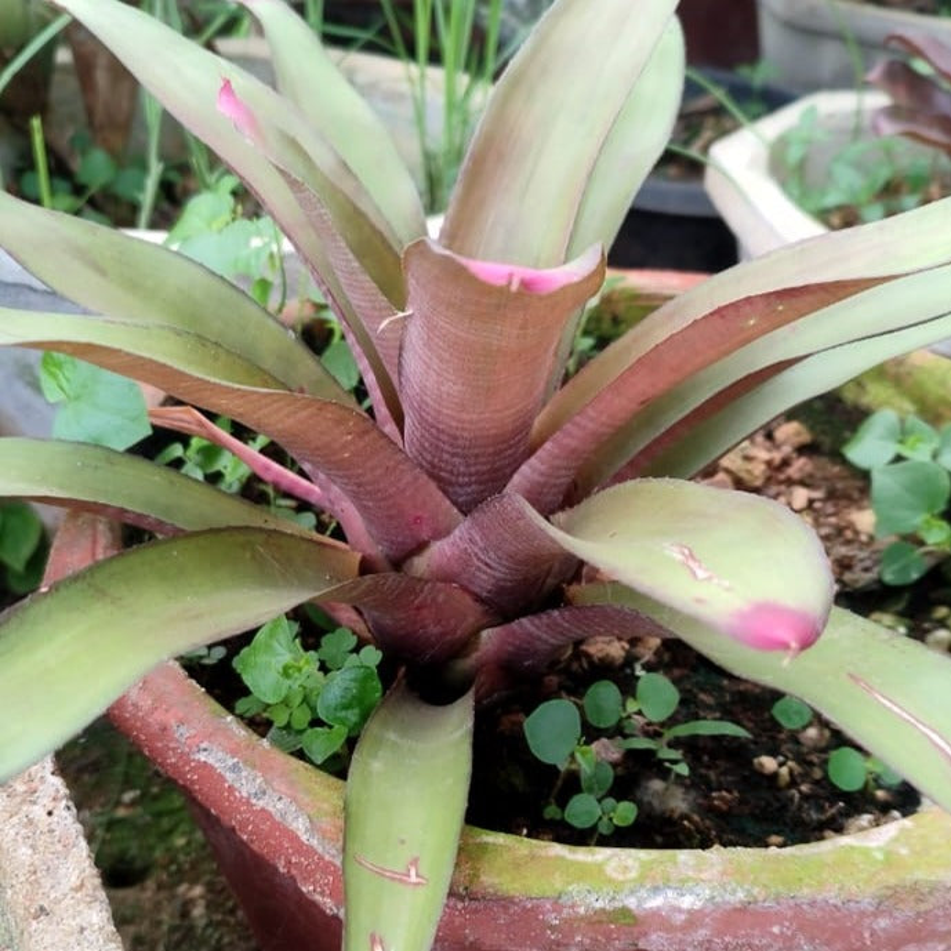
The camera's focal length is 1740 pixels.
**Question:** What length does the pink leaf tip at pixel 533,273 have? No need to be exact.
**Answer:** Roughly 5 centimetres at its longest.

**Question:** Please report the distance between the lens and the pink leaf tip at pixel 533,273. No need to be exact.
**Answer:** Around 68 centimetres.

